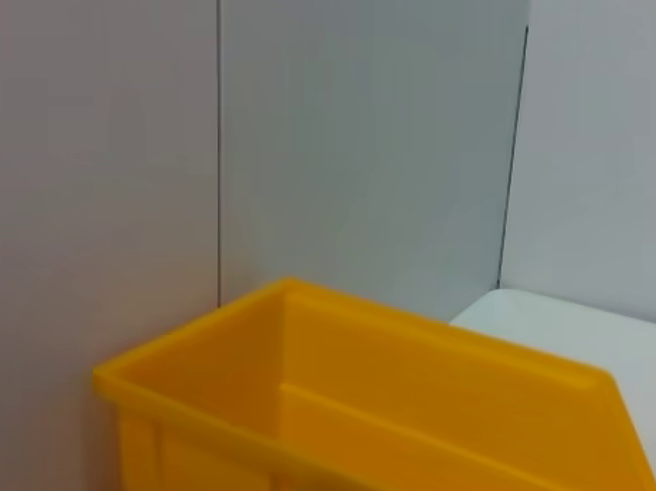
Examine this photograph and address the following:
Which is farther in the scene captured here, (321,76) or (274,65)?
(321,76)

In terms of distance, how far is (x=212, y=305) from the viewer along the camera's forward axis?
0.450 metres

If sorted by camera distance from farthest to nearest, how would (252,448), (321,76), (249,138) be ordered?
(321,76) > (249,138) > (252,448)

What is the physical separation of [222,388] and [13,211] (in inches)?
5.91

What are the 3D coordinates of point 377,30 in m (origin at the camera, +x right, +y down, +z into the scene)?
(0.030, -0.130, 0.524)

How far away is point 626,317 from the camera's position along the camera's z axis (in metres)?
0.759

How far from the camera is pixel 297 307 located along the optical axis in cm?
47.0

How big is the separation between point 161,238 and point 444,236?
12.70 inches

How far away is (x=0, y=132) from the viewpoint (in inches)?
12.64

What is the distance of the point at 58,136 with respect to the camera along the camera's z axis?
34.3cm

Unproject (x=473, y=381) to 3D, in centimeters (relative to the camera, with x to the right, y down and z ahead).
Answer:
(7.0, 6.6, 42.1)

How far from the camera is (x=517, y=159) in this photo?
762mm

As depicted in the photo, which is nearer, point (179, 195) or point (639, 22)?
point (179, 195)

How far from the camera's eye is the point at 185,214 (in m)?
0.416

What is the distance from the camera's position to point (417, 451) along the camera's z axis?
0.445m

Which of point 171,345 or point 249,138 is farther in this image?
point 249,138

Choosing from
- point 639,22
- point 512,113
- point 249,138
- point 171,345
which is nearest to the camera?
point 171,345

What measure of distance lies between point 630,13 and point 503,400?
402 mm

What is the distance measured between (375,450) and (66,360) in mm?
170

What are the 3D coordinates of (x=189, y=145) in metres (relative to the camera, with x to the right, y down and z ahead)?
(-0.064, -0.047, 0.408)

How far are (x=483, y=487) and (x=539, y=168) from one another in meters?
0.393

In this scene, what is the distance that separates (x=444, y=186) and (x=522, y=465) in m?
0.285

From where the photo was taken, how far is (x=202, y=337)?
1.376 feet
